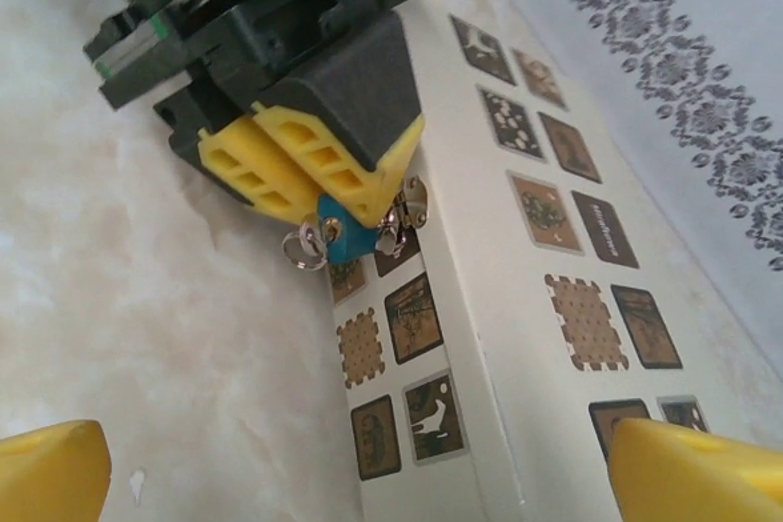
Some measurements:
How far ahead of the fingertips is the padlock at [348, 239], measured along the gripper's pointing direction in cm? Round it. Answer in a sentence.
It's 10 centimeters.
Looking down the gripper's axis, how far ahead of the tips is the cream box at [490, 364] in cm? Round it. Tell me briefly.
6 centimeters along the approach axis.
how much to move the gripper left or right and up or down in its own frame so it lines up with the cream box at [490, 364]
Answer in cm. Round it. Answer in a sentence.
Move the gripper 4 centimeters right and 3 centimeters down.
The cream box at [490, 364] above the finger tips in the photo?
Yes.
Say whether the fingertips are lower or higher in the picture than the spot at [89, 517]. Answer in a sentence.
The fingertips are higher in the picture.
